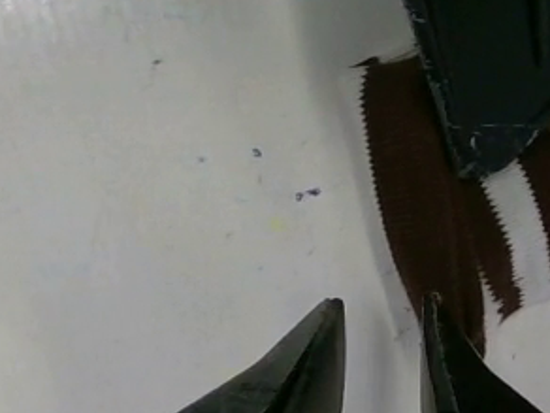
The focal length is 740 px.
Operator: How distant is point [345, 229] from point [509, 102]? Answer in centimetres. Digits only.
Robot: 5.5
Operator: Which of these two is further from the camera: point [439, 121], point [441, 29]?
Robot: point [439, 121]
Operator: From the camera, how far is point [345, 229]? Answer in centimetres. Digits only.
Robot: 19.1
